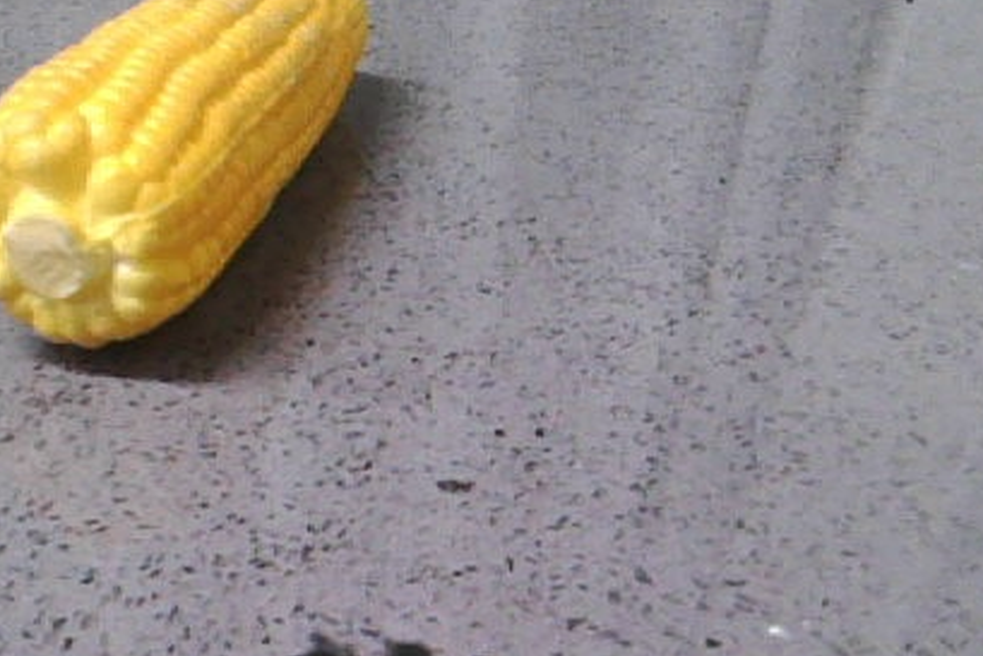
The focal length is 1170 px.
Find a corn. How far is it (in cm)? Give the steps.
Location: (123, 169)
Edge pixels: (71, 48), (264, 210)
Apparent span = sqrt((264 - 71)^2 + (210 - 48)^2) = 252 px
Physical span ≈ 4.7 cm
Depth = focal length * physical span / apparent span = 1170 * 4.7 / 252 = 21.8 cm
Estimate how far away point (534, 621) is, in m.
0.181
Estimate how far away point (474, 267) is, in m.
0.263
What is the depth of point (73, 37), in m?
0.368
